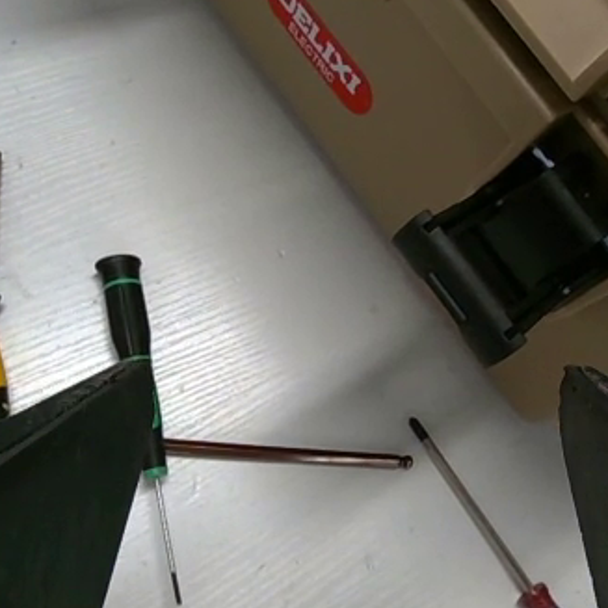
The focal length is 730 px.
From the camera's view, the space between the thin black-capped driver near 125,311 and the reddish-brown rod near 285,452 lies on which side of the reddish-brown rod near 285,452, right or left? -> left
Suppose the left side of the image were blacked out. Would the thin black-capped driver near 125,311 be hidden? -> yes
